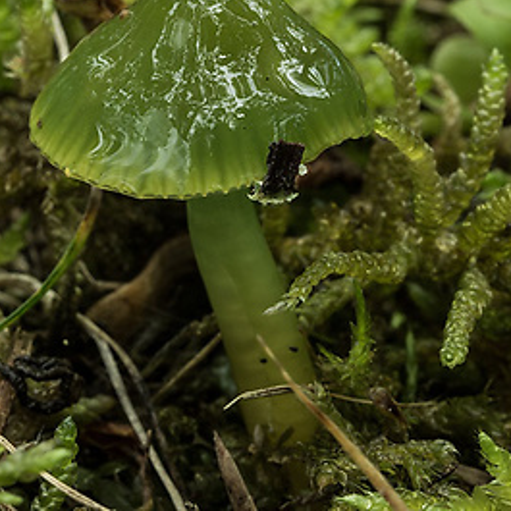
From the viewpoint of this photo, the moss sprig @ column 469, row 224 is 14.4 centimeters away.
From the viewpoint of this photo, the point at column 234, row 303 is 14.0 centimeters away.
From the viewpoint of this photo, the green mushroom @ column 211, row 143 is 12.6 centimeters away.
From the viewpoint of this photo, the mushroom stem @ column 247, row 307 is 14.0 centimeters away.
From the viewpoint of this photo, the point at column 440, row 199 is 14.6 centimeters away.
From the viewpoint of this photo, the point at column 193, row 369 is 15.3 centimeters away.
